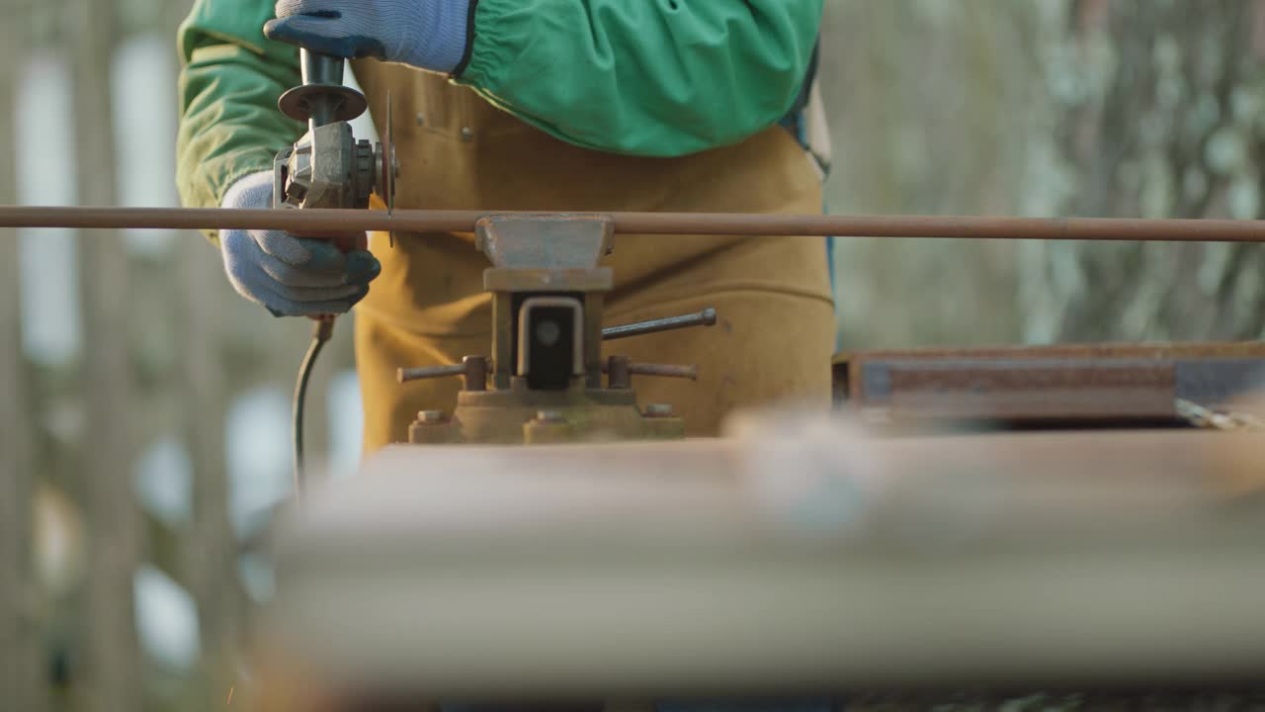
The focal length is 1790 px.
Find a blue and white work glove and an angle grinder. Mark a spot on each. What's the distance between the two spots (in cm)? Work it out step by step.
Blue and white work glove: at (292, 262), depth ≈ 144.8 cm
Angle grinder: at (329, 183), depth ≈ 127.5 cm
Difference in the image plane ≈ 7.6 cm
Depth difference = 144.8 − 127.5 = 17.3 cm
Total distance = √(difference in the image plane² + depth difference²) = √(7.6² + 17.3²) = 18.9 cm
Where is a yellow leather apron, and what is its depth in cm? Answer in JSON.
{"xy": [646, 266], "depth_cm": 165.5}
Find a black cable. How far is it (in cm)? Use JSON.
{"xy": [301, 392], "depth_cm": 167.2}
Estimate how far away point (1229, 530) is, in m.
0.827
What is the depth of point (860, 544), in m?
0.830
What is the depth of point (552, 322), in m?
1.185
